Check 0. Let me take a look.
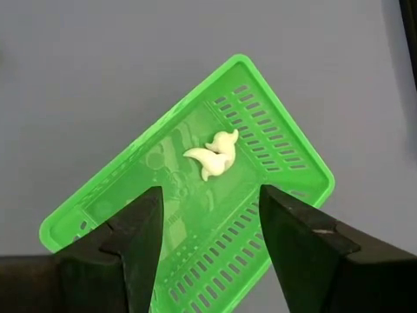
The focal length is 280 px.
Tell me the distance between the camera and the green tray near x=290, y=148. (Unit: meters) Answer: 0.198
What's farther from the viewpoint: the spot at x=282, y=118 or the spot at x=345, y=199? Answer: spot at x=345, y=199
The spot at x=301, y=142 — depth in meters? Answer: 0.187
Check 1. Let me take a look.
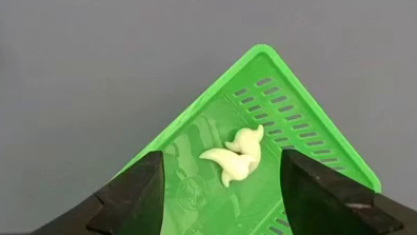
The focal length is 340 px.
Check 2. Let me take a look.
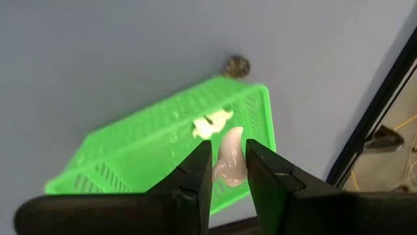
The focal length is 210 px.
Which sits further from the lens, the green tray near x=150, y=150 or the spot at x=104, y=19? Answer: green tray near x=150, y=150
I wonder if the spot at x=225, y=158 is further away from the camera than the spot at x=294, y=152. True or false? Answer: False
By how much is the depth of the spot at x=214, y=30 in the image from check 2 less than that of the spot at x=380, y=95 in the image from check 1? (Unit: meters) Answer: 0.111
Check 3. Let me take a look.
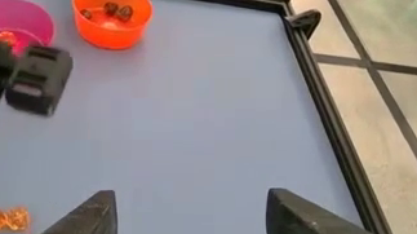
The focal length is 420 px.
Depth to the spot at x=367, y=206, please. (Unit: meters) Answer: 0.551
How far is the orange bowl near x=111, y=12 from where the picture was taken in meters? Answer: 0.655
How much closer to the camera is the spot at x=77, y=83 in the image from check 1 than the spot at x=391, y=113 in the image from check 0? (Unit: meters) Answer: 0.097
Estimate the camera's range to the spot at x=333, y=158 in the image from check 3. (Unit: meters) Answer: 0.608
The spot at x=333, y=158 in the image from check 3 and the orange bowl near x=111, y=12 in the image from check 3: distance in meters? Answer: 0.395
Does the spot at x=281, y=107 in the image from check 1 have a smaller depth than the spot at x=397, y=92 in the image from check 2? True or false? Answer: True
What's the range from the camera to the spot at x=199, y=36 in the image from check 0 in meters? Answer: 0.217
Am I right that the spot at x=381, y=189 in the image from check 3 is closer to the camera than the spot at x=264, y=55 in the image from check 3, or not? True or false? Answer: False
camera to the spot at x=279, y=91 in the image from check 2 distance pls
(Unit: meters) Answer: 0.220
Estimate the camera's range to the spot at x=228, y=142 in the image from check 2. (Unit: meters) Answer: 0.104
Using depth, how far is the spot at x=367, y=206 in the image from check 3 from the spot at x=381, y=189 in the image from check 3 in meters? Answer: 1.374
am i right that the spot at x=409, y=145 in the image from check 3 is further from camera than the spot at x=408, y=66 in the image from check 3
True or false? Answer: False
